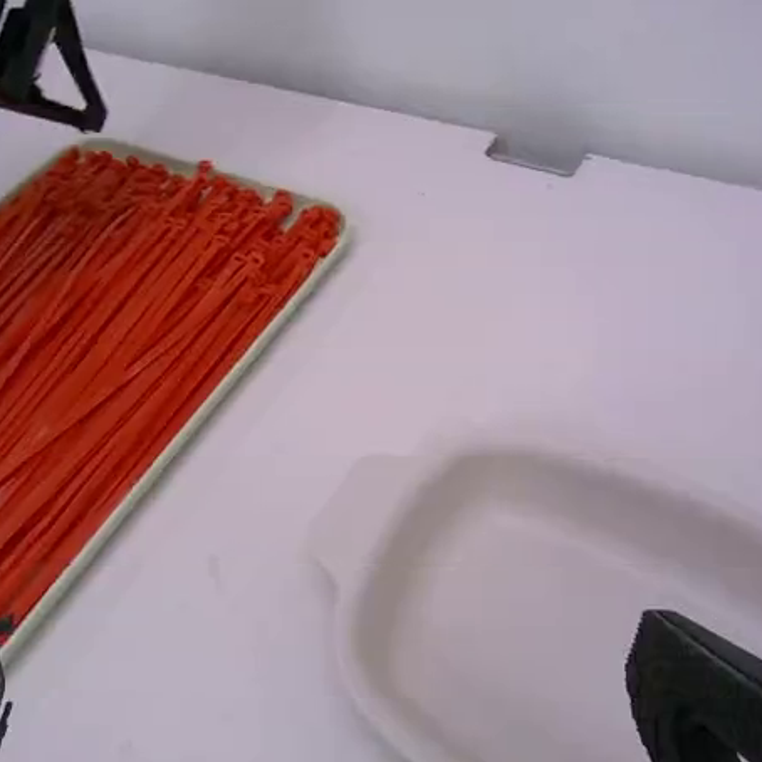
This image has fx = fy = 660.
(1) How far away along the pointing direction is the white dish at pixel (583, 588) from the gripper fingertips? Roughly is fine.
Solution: 15 centimeters
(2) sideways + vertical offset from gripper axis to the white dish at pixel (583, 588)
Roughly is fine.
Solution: Right: 11 centimeters, down: 12 centimeters
